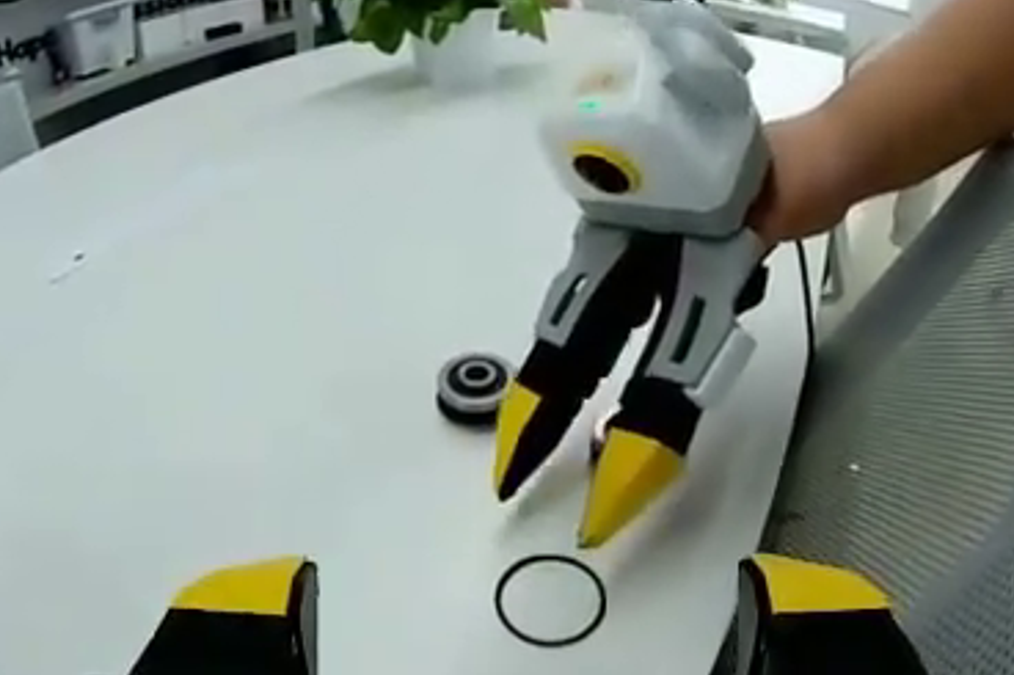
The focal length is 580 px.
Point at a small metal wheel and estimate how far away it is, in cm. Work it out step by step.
Position in the image: (472, 384)
Edge pixels: (457, 423), (483, 353)
Span in pixels = √((483 - 457)² + (423 - 353)²) = 75 px
Actual span ≈ 4.0 cm
Distance = focal length × actual span / span in pixels = 580 × 4.0 / 75 = 30.9 cm
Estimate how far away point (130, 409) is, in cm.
28.0
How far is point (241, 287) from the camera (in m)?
0.392
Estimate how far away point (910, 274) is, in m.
0.302
